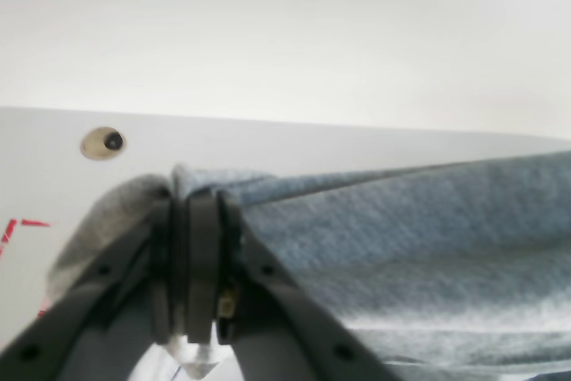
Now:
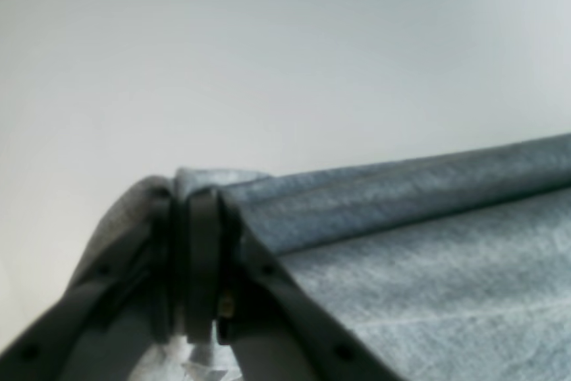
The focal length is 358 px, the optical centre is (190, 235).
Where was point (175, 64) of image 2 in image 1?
out of view
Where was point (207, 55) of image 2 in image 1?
out of view
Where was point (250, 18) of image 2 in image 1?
out of view
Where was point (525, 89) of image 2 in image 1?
out of view
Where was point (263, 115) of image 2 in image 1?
out of view
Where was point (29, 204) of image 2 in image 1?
out of view
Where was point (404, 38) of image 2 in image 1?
out of view
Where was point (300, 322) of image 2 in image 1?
on the gripper
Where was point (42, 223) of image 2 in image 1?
out of view
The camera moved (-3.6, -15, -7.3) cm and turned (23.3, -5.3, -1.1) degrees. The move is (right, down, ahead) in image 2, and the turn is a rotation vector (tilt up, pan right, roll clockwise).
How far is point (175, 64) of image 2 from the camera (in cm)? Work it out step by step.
Same point in image 1: out of view, so can't triangulate
Depth by eye ≈ 47.0 cm
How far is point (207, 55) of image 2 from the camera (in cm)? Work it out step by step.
Same point in image 1: out of view, so can't triangulate
Depth by eye ≈ 45.6 cm
